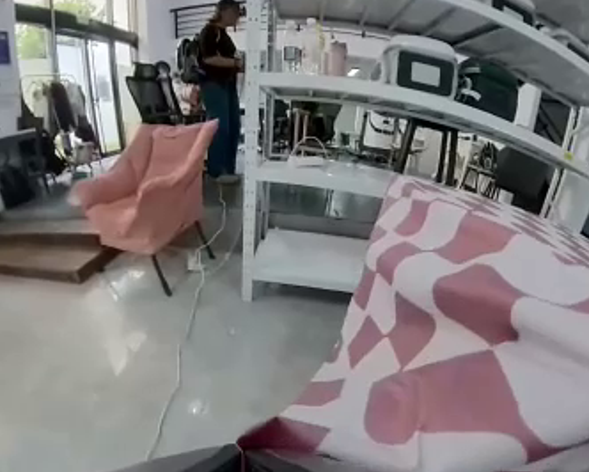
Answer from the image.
**Work out how far the pink chair near <144, 192> is from the camera's viewpoint. I need it in centimeters. Answer in JSON.**
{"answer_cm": 111.4}

**What's the range from the camera to the surface at <256, 316> (centimeters)? Answer in JSON.**
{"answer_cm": 123.7}

**which is nearer, the surface at <116, 231> or the surface at <190, 380>
Answer in JSON.**
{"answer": "surface at <190, 380>"}

**Between the pink chair near <144, 192> and the surface at <38, 268>, how far is it (centimeters)? Answer in JSON.**
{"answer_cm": 103.6}

**Camera-to-surface at <210, 219> range (centimeters)? Answer in JSON.**
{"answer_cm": 192.5}

**Please estimate how far the surface at <151, 385> lies from the surface at <210, 219>. I need it in centimeters. Answer in JSON.**
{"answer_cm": 133.5}

